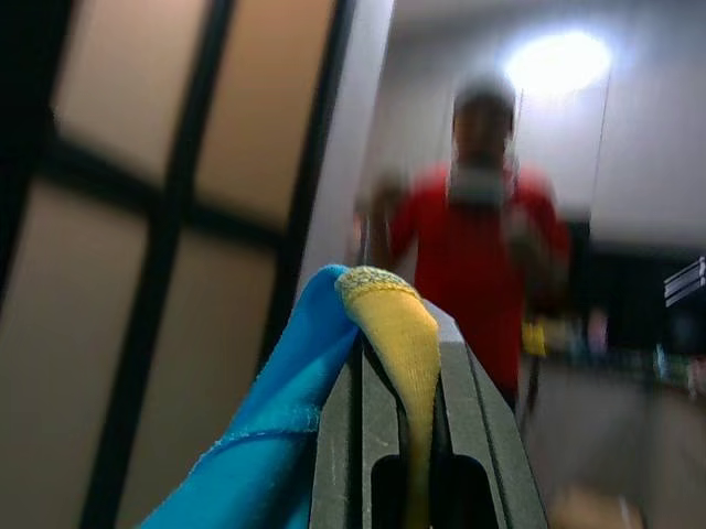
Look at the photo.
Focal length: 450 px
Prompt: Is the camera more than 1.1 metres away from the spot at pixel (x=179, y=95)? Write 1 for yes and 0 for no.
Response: 0

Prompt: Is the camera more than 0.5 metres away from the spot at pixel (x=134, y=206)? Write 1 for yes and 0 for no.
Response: 1

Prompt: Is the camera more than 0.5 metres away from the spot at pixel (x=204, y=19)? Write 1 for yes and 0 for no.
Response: 1

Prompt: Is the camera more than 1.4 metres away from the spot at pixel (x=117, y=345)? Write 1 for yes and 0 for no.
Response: 0

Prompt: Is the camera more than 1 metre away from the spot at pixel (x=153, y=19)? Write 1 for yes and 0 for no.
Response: 0

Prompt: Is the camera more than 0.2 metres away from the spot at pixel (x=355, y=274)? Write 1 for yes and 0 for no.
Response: 0

